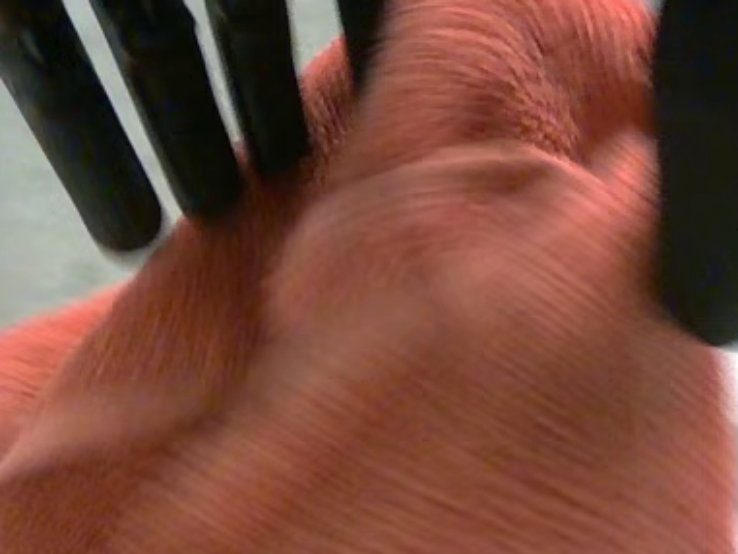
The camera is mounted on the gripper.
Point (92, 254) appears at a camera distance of 0.742 meters.
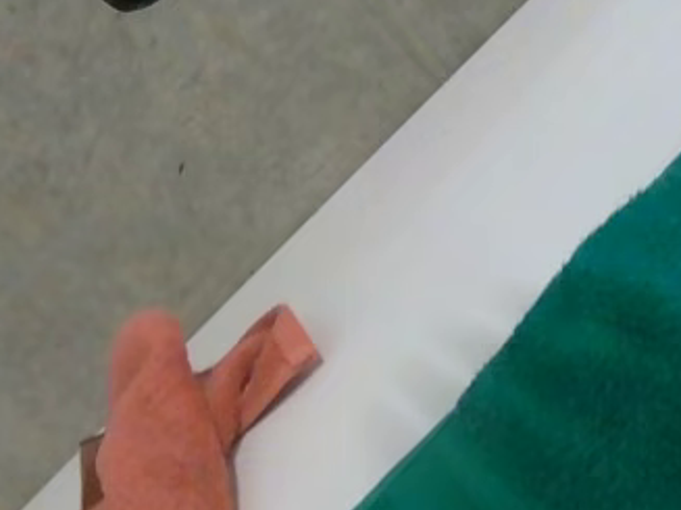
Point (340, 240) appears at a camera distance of 0.567 meters.
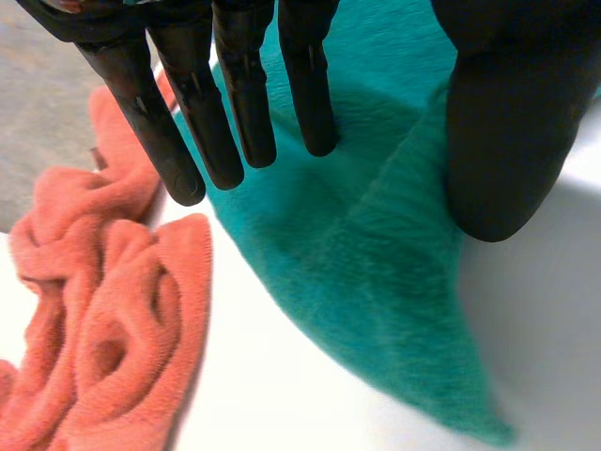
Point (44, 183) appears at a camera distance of 0.278 meters.
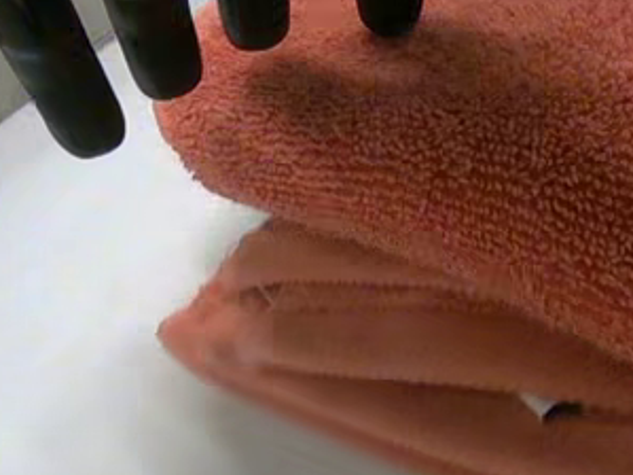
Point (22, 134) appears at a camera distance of 0.555 meters.
